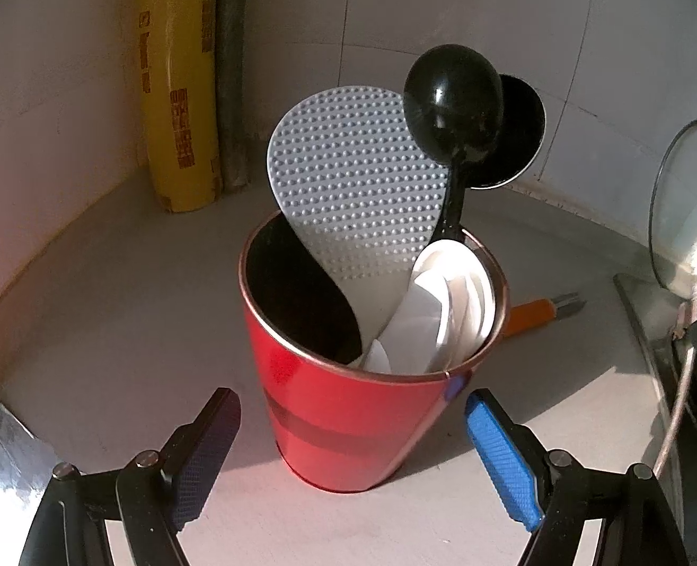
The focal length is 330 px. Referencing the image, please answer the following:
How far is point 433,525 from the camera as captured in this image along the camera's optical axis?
173 millimetres

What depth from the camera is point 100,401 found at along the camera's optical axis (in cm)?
20.7

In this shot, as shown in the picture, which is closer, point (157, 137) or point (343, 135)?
point (343, 135)

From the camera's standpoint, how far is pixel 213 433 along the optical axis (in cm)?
8.6

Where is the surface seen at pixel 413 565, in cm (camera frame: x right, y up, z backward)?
(4.2, -18.7, -15.1)

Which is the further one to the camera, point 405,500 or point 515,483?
point 405,500

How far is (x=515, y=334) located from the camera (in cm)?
30.7

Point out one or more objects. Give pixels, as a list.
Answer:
- red cup (352, 417)

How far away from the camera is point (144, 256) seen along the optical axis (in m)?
0.338

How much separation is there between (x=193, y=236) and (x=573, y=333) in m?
0.484

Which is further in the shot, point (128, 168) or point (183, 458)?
point (128, 168)

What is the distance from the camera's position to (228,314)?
29.2 cm

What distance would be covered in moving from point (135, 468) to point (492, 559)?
23.6 cm

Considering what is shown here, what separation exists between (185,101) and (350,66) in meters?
0.241

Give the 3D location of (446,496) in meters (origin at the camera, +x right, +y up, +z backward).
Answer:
(0.071, -0.154, -0.190)

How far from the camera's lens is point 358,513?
17.9 centimetres

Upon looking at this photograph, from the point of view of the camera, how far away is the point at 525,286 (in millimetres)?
369

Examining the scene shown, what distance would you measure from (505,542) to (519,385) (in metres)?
0.149
